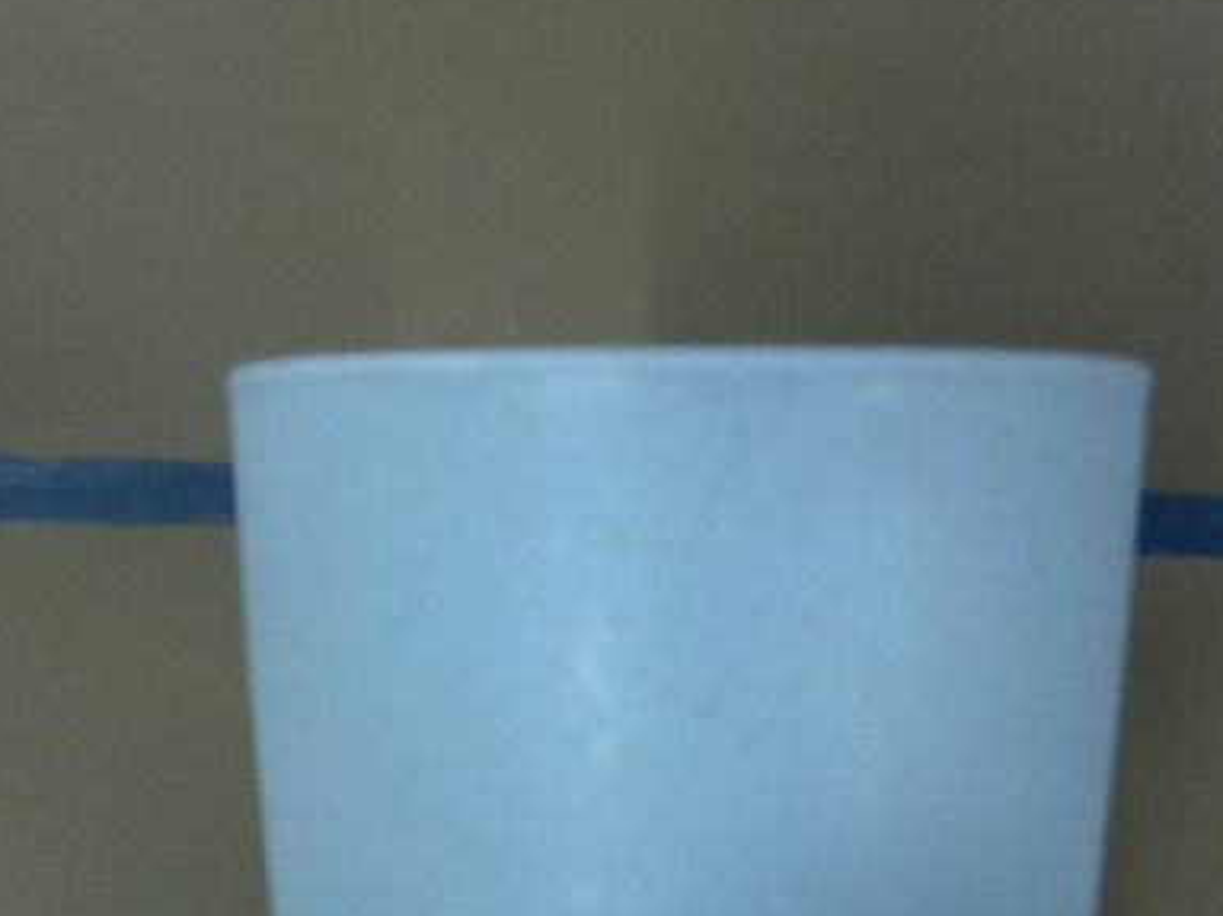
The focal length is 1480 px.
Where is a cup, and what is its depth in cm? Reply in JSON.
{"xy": [684, 678], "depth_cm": 9.8}
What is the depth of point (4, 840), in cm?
21.6
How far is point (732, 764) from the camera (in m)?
0.100
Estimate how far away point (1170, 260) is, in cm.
23.1
